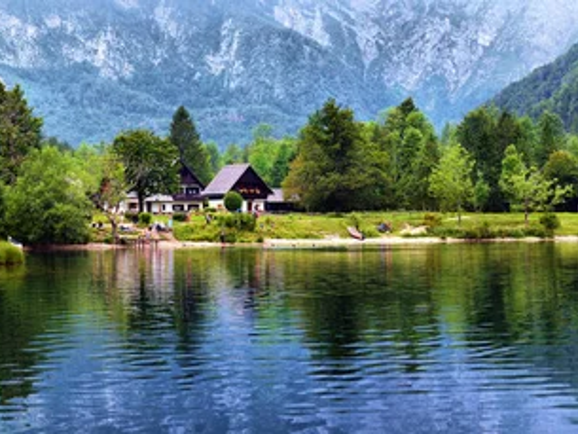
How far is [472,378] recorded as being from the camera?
3019 centimetres

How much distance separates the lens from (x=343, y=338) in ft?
129

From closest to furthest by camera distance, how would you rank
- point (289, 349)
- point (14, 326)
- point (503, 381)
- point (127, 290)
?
1. point (503, 381)
2. point (289, 349)
3. point (14, 326)
4. point (127, 290)

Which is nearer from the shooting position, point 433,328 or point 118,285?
point 433,328

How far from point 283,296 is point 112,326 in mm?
14274

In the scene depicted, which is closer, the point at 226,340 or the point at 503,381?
the point at 503,381

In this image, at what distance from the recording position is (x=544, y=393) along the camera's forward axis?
27.7 m

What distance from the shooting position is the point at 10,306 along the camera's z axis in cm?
5317

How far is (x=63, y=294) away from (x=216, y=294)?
8.62 meters

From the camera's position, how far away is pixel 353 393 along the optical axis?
2826 cm

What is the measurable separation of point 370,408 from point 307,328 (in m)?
16.0

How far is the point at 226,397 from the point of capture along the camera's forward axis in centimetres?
2827

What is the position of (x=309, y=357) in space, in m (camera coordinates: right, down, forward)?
(0.70, 4.66, 34.81)

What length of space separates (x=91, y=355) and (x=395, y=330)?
469 inches

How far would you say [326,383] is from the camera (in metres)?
29.8

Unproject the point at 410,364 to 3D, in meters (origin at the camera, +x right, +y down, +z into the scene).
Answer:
(3.81, 4.66, 32.72)

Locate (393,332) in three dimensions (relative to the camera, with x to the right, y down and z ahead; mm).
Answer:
(4059, 4511, 40579)

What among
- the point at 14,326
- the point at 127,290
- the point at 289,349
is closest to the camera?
the point at 289,349

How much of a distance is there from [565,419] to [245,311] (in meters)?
26.0

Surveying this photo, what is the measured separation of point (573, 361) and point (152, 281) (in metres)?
41.2

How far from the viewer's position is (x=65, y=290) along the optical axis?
62.2 metres

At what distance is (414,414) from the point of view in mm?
25636

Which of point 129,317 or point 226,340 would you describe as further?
point 129,317
